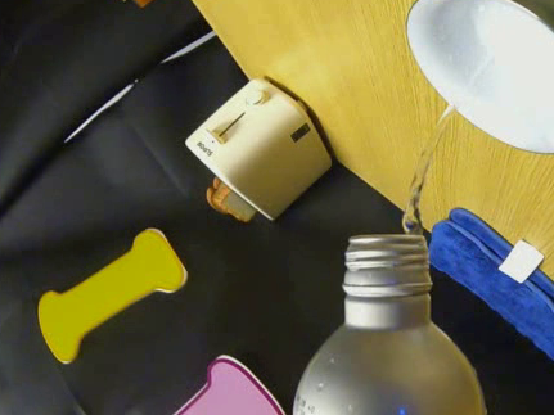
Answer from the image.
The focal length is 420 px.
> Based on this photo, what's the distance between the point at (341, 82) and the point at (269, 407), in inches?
Around 17.0 inches, point to point.
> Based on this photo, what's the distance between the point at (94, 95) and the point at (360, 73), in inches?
Around 25.4 inches, point to point.
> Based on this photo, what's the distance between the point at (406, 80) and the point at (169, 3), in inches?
Around 22.4 inches, point to point.
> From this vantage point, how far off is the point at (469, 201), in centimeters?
Depth: 36.8 centimeters.
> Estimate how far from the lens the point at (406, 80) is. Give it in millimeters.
297 millimeters, roughly.
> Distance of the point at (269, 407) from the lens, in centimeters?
Around 44.9 centimeters.
